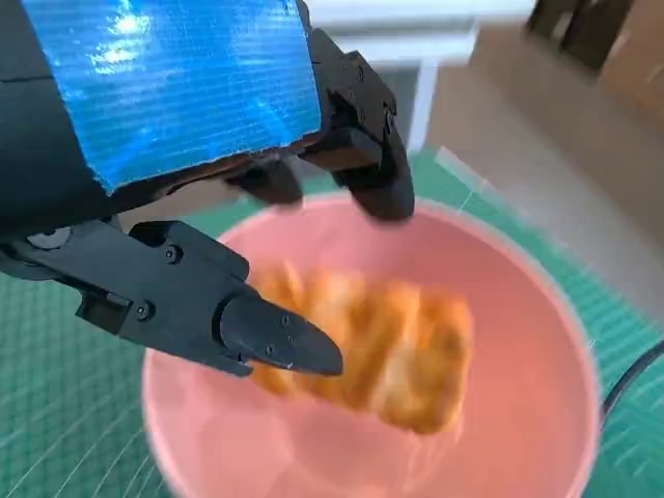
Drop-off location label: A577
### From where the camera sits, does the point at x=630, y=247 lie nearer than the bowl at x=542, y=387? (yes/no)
No.

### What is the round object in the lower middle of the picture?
It is a pink bowl.

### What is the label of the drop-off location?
A577

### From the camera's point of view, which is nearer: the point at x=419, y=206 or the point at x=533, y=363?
The point at x=533, y=363.

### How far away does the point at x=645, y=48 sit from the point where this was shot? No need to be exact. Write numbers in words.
One hundred eighty-eight centimetres.

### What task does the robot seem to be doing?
It seems to be picking up or putting down a piece of food that looks like bread.

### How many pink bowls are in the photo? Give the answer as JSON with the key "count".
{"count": 1}

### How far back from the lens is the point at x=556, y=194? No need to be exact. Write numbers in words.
One hundred fifty centimetres.

